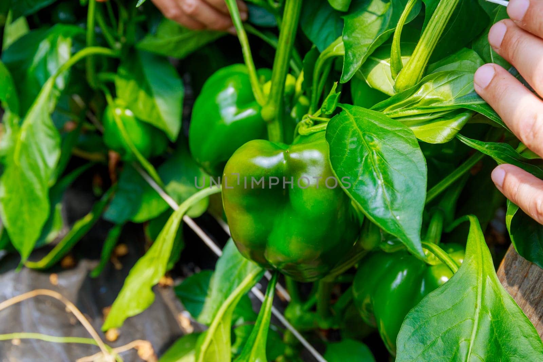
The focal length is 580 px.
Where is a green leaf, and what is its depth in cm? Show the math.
Position in the image: (380, 170)
Opposite edges: (344, 105), (423, 256)
Apparent size = sqrt((423 - 344)^2 + (256 - 105)^2) = 170 px
Physical size: about 8.7 cm
Distance = focal length * physical size / apparent size = 580 * 8.7 / 170 = 29.7 cm
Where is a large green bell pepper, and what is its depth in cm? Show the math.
Position in the image: (288, 207)
Opposite edges: (247, 143), (330, 269)
Apparent size = sqrt((330 - 247)^2 + (269 - 143)^2) = 151 px
Physical size: about 9.6 cm
Distance = focal length * physical size / apparent size = 580 * 9.6 / 151 = 36.9 cm
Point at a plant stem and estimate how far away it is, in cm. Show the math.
Position in the image: (453, 177)
Opposite edges: (426, 199), (483, 153)
Apparent size = sqrt((483 - 426)^2 + (199 - 153)^2) = 73 px
Physical size: about 4.8 cm
Distance = focal length * physical size / apparent size = 580 * 4.8 / 73 = 38.1 cm
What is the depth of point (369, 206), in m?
0.28
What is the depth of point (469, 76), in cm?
34.1
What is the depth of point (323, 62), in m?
0.40
